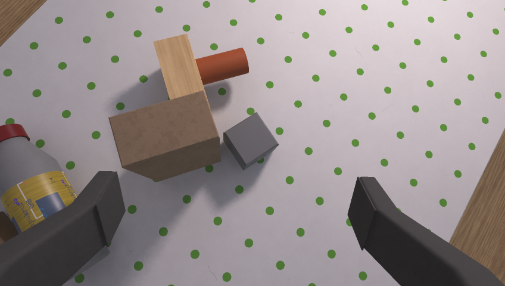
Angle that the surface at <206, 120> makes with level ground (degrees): 0°
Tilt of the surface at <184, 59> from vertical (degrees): 90°
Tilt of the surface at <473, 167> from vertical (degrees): 90°
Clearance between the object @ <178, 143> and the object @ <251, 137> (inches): 0.4 in
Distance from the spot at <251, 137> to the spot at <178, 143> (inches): 3.8 in
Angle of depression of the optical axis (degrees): 77°
